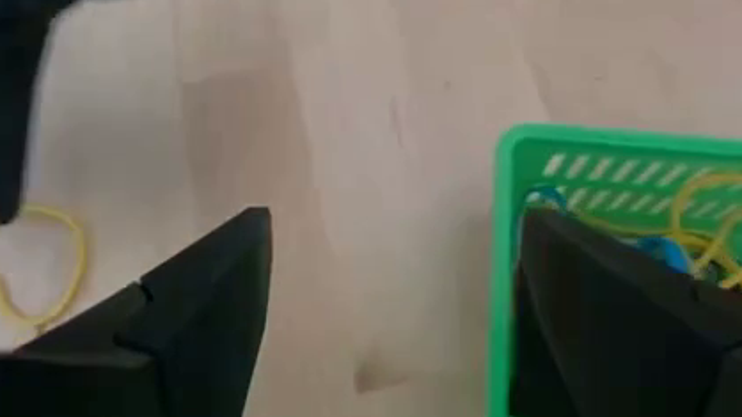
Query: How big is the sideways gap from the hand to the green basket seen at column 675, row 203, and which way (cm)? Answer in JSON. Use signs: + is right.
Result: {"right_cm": 9.3}
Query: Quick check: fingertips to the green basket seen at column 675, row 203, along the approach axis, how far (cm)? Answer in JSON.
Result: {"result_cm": 6.9}
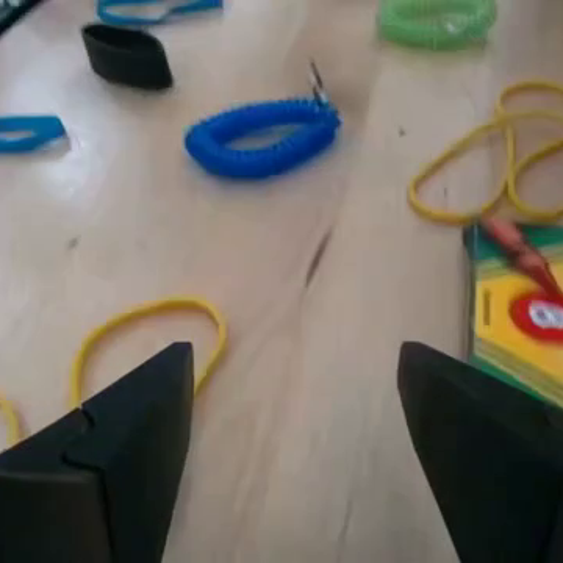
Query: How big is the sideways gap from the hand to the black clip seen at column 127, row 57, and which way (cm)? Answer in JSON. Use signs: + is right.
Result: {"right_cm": -7.2}
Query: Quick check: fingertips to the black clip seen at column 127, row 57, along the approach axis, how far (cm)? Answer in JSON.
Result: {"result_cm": 16.9}
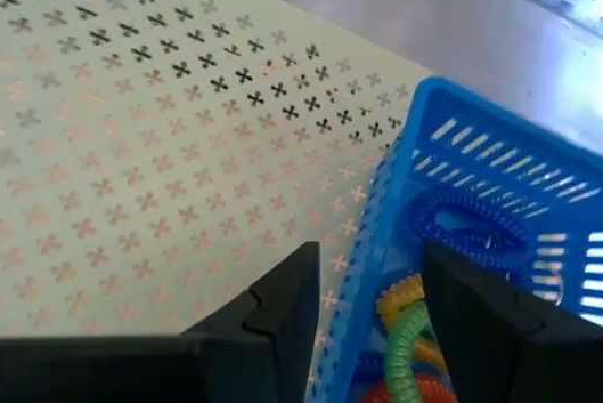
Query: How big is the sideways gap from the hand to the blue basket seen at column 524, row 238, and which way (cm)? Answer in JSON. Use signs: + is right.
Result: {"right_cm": 7.8}
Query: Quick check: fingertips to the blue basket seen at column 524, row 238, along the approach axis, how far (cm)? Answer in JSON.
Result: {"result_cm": 6.5}
